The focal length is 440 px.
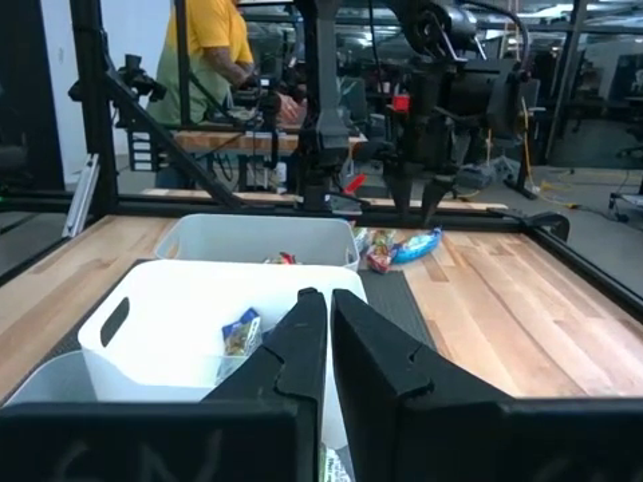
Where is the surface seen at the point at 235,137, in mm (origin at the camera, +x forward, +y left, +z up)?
(1663, 334, 399)

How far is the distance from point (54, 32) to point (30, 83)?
1.288ft

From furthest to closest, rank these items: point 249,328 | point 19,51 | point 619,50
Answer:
point 619,50
point 19,51
point 249,328

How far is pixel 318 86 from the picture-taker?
68.0 centimetres

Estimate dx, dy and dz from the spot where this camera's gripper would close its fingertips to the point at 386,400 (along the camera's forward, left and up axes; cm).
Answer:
(-4.2, -0.6, -0.6)

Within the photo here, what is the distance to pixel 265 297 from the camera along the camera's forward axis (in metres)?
0.392

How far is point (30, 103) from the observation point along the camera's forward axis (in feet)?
9.309

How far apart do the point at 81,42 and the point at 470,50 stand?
22.05 inches

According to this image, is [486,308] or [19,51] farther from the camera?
[19,51]

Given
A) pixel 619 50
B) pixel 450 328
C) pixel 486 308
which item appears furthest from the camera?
pixel 619 50

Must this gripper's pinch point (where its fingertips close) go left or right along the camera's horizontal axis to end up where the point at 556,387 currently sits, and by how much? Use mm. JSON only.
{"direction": "right", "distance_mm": 196}

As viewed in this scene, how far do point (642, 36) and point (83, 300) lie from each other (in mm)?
5068

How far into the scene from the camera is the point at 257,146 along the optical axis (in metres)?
1.591

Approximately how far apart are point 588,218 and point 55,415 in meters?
4.313

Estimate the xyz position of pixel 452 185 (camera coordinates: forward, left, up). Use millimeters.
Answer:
(552, -162, 69)

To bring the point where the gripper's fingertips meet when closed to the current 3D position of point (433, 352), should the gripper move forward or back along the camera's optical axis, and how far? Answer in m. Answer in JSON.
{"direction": "back", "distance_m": 0.036}

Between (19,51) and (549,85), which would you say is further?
(549,85)

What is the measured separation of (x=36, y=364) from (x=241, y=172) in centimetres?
128.8

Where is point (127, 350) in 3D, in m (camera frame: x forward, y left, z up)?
(0.344, 0.157, -0.089)

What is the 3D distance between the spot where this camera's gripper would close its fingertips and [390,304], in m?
0.403

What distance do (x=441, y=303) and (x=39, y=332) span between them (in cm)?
42.5

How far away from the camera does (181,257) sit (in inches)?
18.87

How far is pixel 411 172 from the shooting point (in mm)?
580

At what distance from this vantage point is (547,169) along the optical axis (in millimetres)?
4890

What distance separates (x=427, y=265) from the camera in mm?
613

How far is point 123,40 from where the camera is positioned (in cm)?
299.6

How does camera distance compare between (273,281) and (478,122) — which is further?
(478,122)
